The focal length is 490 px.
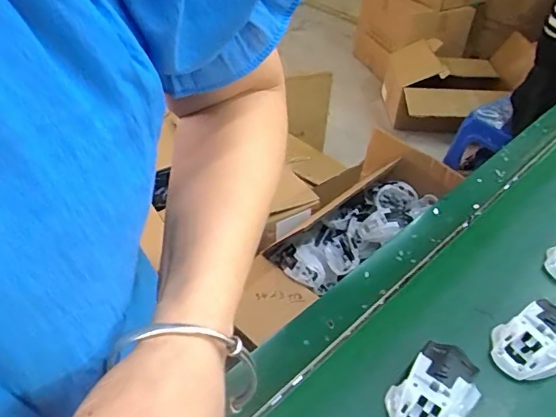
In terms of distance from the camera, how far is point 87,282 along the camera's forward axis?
17.4cm

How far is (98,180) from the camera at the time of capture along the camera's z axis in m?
0.162

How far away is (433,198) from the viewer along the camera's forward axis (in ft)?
3.482

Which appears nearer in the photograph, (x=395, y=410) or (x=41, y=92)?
(x=41, y=92)

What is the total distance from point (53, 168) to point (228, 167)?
13.1 centimetres

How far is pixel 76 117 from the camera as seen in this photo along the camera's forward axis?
0.499 feet

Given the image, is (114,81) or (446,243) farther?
(446,243)

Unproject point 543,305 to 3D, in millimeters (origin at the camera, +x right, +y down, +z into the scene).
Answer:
(280, 103, 515)

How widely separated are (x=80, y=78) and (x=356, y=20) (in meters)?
2.538

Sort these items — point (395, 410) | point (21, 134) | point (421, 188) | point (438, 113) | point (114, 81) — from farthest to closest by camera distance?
1. point (438, 113)
2. point (421, 188)
3. point (395, 410)
4. point (114, 81)
5. point (21, 134)

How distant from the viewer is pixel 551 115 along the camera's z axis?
0.887 metres

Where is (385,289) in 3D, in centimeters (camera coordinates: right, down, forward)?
(12.4, 9.4, 56.4)

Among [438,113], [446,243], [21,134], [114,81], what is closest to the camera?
[21,134]

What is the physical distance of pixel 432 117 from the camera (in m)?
2.095

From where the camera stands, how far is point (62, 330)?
0.175m

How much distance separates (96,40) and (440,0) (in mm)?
2121

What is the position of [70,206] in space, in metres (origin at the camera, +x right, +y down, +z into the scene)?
(-0.065, -0.001, 0.156)

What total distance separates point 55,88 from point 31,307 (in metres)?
0.072

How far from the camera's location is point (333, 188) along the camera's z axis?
1249 millimetres

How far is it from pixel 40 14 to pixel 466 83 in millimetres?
2038

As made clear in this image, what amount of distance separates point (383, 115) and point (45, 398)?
2129mm

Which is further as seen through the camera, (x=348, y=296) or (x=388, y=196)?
(x=388, y=196)

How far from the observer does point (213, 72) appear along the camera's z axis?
0.256 metres
